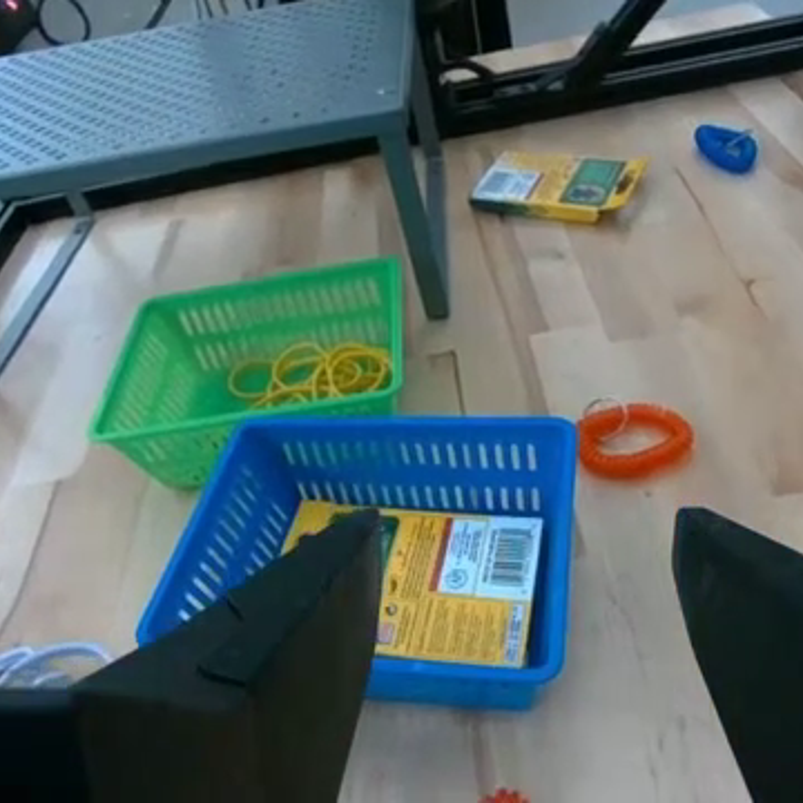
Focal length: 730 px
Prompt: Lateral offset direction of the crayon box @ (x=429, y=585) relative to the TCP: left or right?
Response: left

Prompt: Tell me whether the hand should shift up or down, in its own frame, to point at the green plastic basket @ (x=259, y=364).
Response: down

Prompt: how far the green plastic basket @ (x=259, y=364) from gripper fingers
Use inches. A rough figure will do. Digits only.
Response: 14

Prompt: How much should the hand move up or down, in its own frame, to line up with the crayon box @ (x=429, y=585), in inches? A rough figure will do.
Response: down: 5

